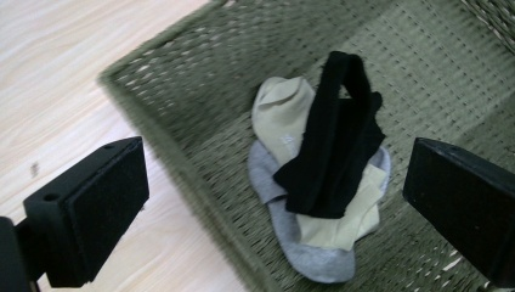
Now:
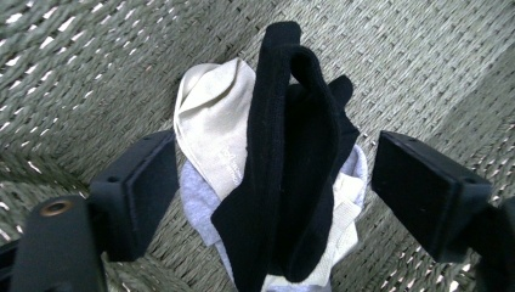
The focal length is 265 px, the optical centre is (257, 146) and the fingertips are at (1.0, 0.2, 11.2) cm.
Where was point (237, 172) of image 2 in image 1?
[294, 149]
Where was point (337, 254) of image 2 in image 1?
[361, 229]
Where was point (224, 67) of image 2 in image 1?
[291, 81]
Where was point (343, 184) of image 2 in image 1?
[370, 172]
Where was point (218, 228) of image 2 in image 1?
[278, 181]
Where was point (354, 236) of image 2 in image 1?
[376, 217]
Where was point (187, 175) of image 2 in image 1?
[257, 149]
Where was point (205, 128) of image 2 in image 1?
[274, 119]
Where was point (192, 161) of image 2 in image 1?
[262, 139]
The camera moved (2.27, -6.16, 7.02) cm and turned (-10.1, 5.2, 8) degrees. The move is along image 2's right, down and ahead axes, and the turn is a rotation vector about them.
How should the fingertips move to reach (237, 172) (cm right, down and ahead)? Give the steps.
In image 1: (294, 149)
Lens distortion: small
Without the rotation = (294, 149) rotated by (10.1, -5.2, -8) degrees = (267, 99)
Shift in y = 99 − 172 = -73 px
Pixels from centre = 99 − 146 = -47 px
Depth = (focal length × move down − pixels from centre × move ahead) / shift = (265 × (-6.16) − (-47) × 7.02) / (-73) = (-1632.4 − (-329.94)) / (-73) = -1302.46 / (-73) = 17.8 cm
Right of the camera = (x − centre x) × depth / focal length = (237 − 257) × 17.8 / 265 = -1.3 cm
Down from the camera = (y − centre y) × depth / focal length = (172 − 146) × 17.8 / 265 = 1.7 cm
From the fingertips = (right, down, depth) − fingertips = (-1.3, 1.7, 17.8) − (1.0, 0.2, 11.2) = (-2.3, 1.5, 6.6) cm
Between the fingers? no
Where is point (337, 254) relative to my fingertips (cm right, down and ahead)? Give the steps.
In image 1: (361, 229)
Lens distortion: small
Without the rotation = (361, 229) rotated by (10.1, -5.2, -8) degrees = (338, 166)
Shift in y = 166 − 254 = -88 px
Pixels from centre = 166 − 146 = 20 px
Depth = (focal length × move down − pixels from centre × move ahead) / shift = (265 × (-6.16) − 20 × 7.02) / (-88) = (-1632.4 − 140.4) / (-88) = -1772.8 / (-88) = 20.1 cm
Right of the camera = (x − centre x) × depth / focal length = (337 − 257) × 20.1 / 265 = 6.1 cm
Down from the camera = (y − centre y) × depth / focal length = (254 − 146) × 20.1 / 265 = 8.2 cm
From the fingertips = (right, down, depth) − fingertips = (6.1, 8.2, 20.1) − (1.0, 0.2, 11.2) = (5.1, 8.0, 8.9) cm
Between the fingers? no
